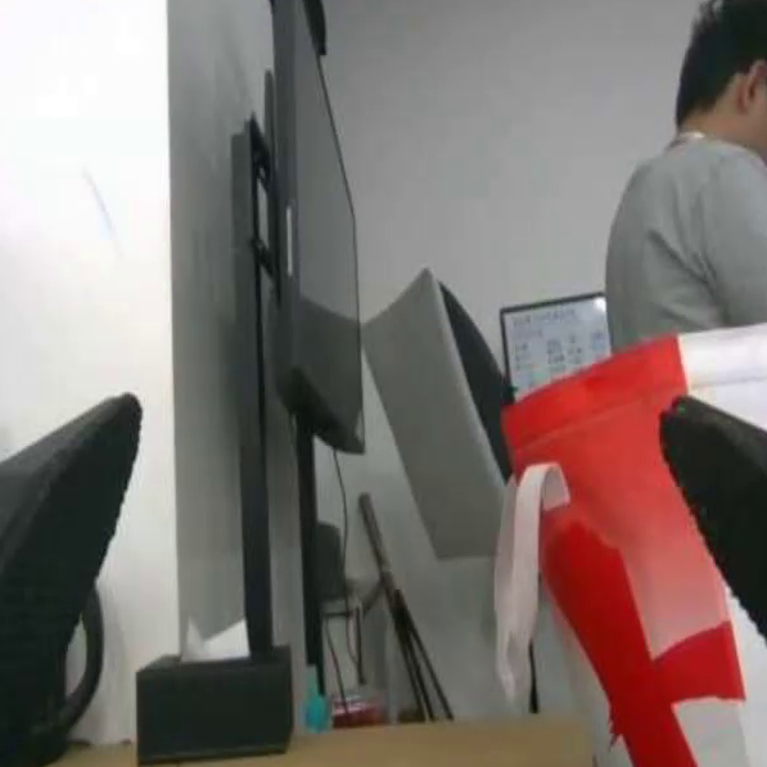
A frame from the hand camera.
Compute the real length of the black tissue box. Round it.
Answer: 21 centimeters.
